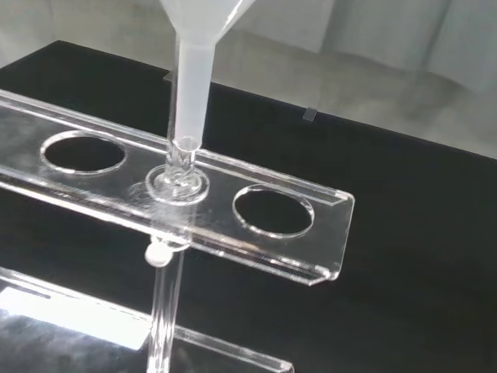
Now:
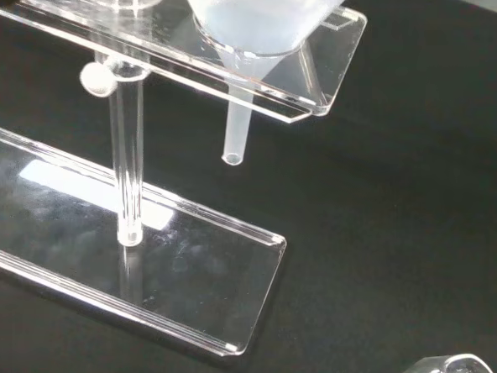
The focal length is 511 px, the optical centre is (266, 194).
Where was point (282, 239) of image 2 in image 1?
[290, 365]
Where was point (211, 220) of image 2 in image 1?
[226, 352]
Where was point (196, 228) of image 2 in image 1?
[213, 361]
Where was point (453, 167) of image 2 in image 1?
[429, 288]
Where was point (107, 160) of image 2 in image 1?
[130, 302]
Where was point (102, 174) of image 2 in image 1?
[128, 316]
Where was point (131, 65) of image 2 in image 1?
[176, 242]
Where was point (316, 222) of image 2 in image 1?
[318, 347]
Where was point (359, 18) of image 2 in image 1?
[348, 197]
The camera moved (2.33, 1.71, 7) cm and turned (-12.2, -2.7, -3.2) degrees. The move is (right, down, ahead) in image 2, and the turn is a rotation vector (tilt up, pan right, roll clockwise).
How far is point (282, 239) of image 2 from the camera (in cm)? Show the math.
Same point in image 1: (290, 365)
Lens distortion: small
Corrected for the turn = (290, 365) rotated by (12.2, 2.7, 3.2) degrees = (306, 252)
Parallax in x = 306 − 282 = 24 px
Pixels from centre = 306 − 266 = 40 px
Depth = (focal length × move right − pixels from centre × move ahead) ÷ parallax = (511 × 2.33 − 40 × 7) ÷ 24 = (1190.63 − 280) ÷ 24 = 910.63 ÷ 24 = 37.9 cm
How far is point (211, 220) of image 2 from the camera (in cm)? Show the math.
Same point in image 1: (226, 352)
Lens distortion: small
Corrected for the turn = (226, 352) rotated by (12.2, 2.7, 3.2) degrees = (246, 237)
Parallax in x = 246 − 211 = 35 px
Pixels from centre = 246 − 266 = -20 px
Depth = (focal length × move right − pixels from centre × move ahead) ÷ parallax = (511 × 2.33 − (-20) × 7) ÷ 35 = (1190.63 − (-140)) ÷ 35 = 1330.63 ÷ 35 = 38.0 cm
